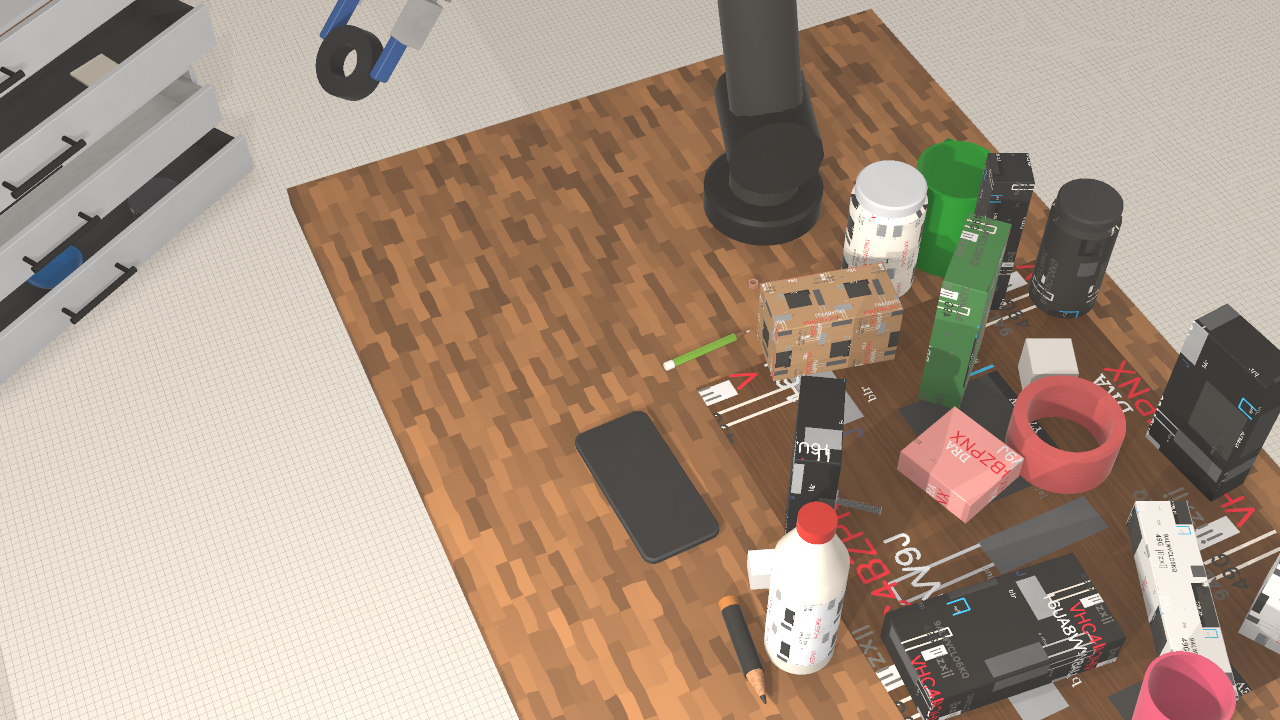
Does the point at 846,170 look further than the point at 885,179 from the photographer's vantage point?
Yes

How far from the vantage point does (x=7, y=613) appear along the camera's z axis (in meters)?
2.048

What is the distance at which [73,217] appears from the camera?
2327 millimetres

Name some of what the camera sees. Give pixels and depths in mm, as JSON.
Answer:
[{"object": "pencil", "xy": [703, 350], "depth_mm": 1483}]

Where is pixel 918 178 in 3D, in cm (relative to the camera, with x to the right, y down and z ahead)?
(26.5, -17.3, 145.3)

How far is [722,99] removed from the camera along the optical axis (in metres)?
1.528

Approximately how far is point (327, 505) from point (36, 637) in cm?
41.5

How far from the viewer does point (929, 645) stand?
4.066 feet

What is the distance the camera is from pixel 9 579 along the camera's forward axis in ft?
6.831

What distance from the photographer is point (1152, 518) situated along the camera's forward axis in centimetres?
132.0

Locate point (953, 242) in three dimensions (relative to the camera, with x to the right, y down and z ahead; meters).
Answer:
(0.310, -0.116, 1.512)

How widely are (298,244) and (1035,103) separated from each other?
1292mm

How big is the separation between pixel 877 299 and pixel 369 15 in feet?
5.577

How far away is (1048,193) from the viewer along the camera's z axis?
8.330ft

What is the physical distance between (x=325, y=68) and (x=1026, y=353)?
708 mm

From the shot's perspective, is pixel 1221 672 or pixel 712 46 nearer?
pixel 1221 672

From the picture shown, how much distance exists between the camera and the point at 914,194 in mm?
1439

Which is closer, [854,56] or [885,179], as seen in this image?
[885,179]
